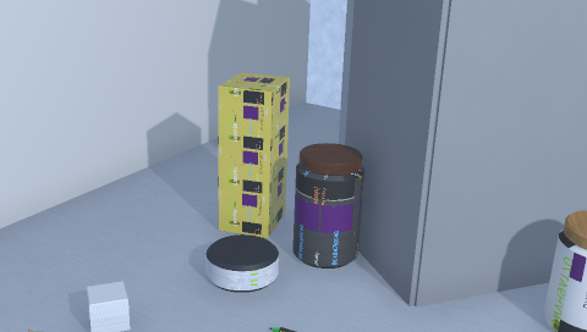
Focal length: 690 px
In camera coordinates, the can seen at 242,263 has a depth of 78.1 centimeters.
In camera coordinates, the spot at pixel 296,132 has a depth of 133.8 centimeters.
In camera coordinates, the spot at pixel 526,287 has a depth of 81.9 centimeters.
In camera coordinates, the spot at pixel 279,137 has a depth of 90.3 centimeters.
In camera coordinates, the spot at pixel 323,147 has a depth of 84.8 centimeters.
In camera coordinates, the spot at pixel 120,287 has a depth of 71.9 centimeters.
